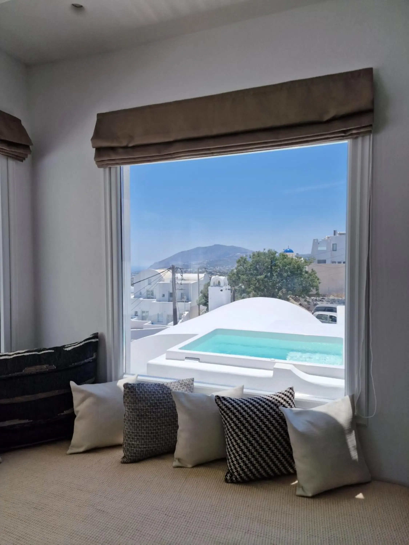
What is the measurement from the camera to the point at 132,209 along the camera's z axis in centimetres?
230

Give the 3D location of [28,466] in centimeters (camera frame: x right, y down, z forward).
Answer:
(-85, 93, 179)

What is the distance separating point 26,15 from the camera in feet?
6.22

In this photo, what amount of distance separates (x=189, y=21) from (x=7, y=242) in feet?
5.33

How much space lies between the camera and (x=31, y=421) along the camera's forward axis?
1.94m

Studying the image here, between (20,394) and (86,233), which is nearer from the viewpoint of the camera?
(20,394)

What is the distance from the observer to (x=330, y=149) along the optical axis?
1865 mm

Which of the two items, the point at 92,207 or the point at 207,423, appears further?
the point at 92,207

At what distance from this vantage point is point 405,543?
1318mm

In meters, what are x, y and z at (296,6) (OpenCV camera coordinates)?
(0.44, -1.29, 1.80)

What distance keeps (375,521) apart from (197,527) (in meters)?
0.68

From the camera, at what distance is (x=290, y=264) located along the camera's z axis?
6.51 feet

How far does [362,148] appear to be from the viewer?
1725 millimetres

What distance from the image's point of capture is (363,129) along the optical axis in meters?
1.68

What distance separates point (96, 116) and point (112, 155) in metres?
0.30

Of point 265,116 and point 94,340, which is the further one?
point 94,340

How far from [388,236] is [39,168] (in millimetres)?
2105

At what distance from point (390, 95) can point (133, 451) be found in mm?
2054

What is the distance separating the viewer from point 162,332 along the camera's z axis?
2266 millimetres

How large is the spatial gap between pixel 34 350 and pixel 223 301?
3.55 ft

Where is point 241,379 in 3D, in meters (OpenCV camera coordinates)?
(0.20, 0.59, 2.05)
